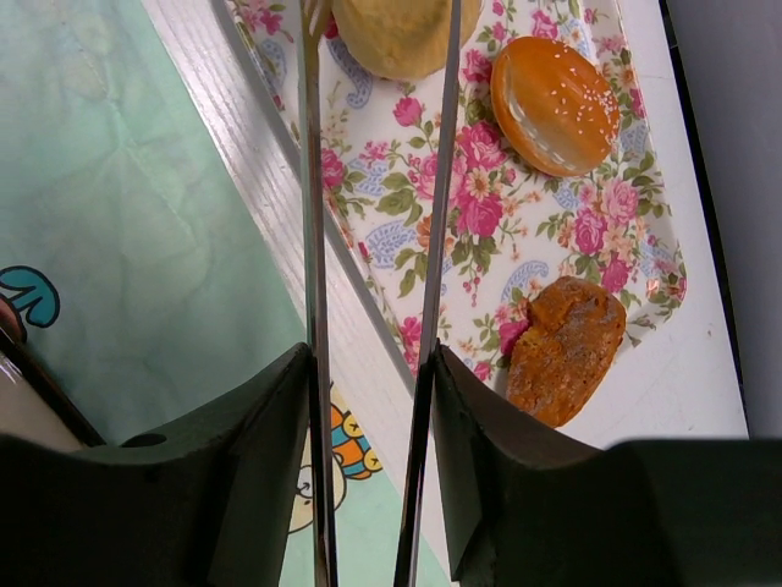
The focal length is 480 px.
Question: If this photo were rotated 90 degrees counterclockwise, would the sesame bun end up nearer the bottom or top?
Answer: top

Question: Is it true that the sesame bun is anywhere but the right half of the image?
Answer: no

